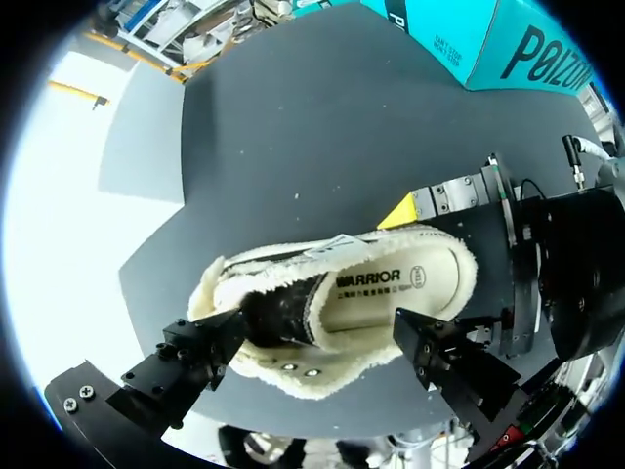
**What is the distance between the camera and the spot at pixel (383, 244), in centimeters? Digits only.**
12.1

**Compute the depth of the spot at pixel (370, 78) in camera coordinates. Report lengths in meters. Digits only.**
0.174

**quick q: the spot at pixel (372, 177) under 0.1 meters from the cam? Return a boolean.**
False

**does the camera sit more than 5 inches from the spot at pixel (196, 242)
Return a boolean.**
True

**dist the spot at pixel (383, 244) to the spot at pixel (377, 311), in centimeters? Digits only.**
5.5

